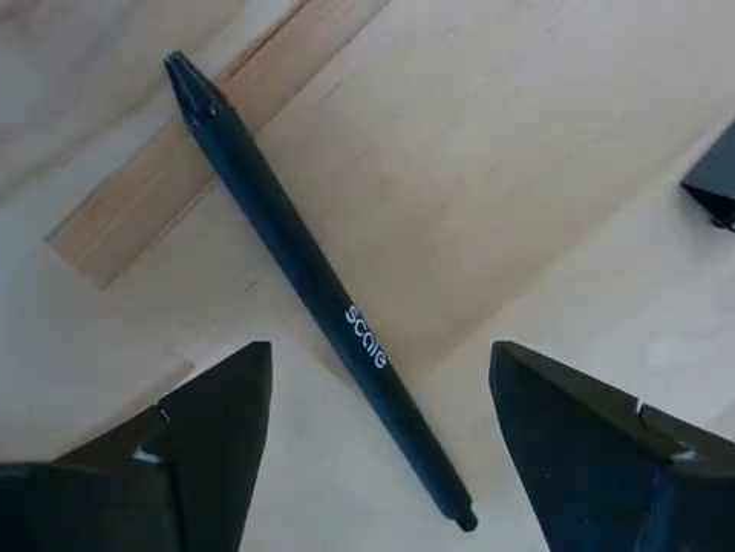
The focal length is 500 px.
> Distance of the point at (16, 313) from camera < 20 centimeters?
Yes
> The point at (492, 319) is how far from the camera in cm? Roughly is fine.
The depth at the point at (492, 319) is 14 centimeters.
> Please compute the straight-line distance between the point at (303, 414) and the point at (16, 313). Use cm. Roughly is fine.
Between the point at (303, 414) and the point at (16, 313), the distance is 7 centimeters.
> between the point at (303, 414) and the point at (242, 189) which is further from camera
Between the point at (303, 414) and the point at (242, 189), the more distant from the lens is the point at (303, 414).
